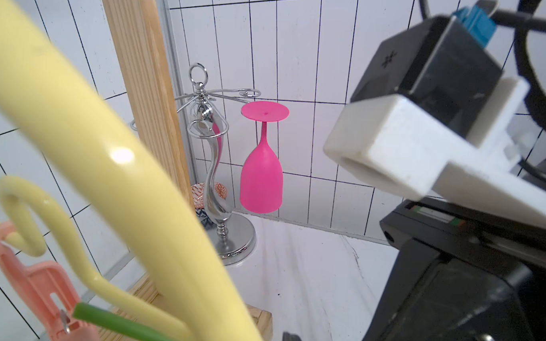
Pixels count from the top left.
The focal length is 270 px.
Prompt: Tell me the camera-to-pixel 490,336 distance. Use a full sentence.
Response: The depth of pixel 490,336 is 104 mm.

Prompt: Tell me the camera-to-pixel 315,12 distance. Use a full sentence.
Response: The depth of pixel 315,12 is 506 mm.

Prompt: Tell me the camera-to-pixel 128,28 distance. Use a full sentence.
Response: The depth of pixel 128,28 is 226 mm.

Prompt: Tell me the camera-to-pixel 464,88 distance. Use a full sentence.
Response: The depth of pixel 464,88 is 86 mm.

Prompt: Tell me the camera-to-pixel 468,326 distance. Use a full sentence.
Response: The depth of pixel 468,326 is 104 mm.

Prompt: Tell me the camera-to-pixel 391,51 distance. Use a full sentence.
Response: The depth of pixel 391,51 is 97 mm.

